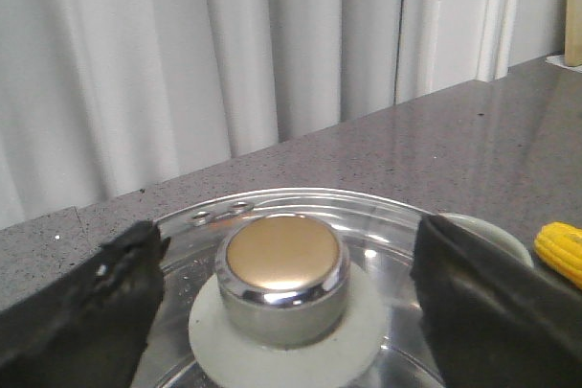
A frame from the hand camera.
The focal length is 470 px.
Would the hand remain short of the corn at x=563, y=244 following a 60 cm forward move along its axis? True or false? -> false
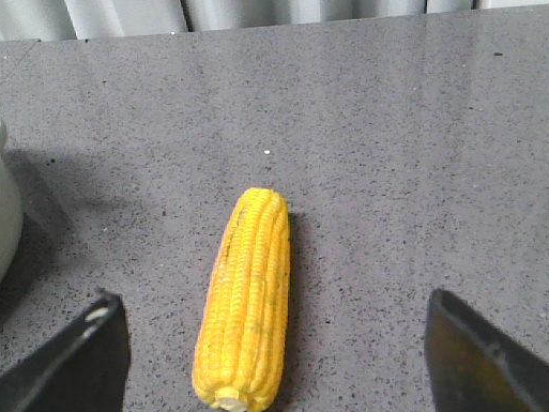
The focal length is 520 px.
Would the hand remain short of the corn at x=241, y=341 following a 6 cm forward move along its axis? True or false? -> true
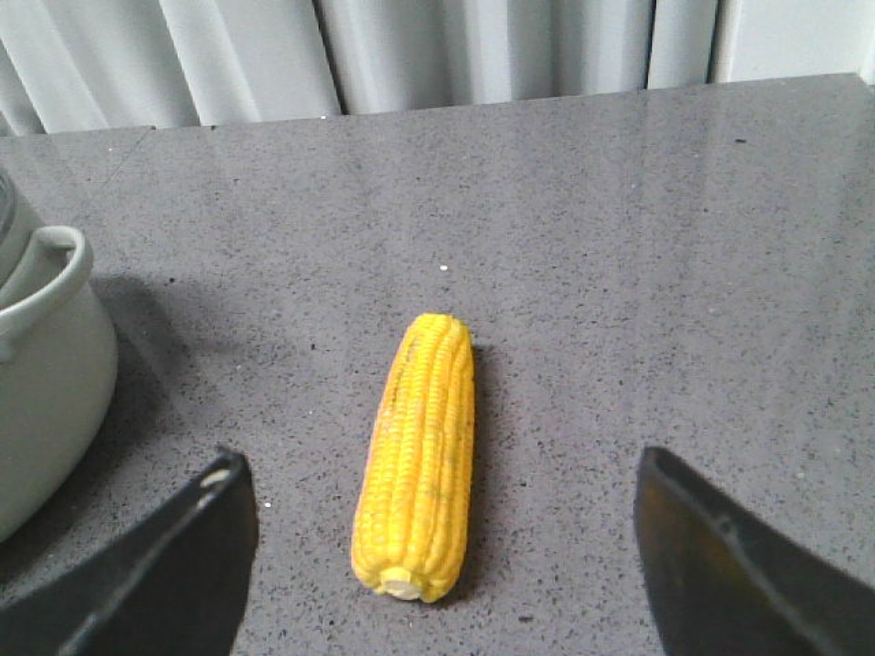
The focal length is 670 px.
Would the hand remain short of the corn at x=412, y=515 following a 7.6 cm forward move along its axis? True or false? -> true
